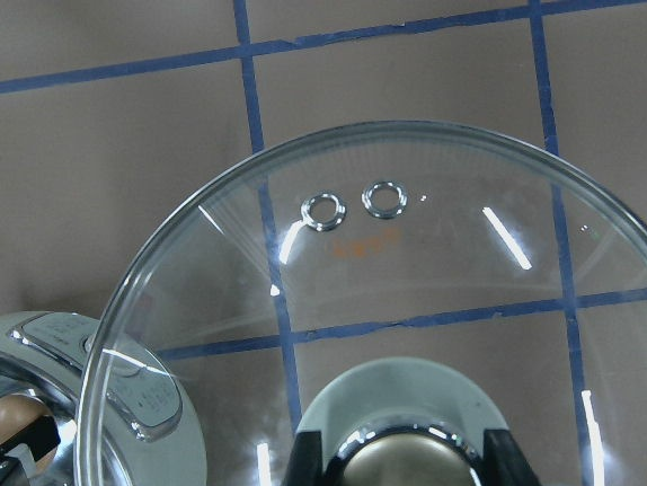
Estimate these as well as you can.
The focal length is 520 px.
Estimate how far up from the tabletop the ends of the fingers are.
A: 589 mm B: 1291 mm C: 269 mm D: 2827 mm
C
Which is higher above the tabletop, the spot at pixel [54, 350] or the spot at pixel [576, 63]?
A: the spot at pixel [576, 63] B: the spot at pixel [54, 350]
B
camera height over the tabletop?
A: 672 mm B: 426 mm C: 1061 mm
B
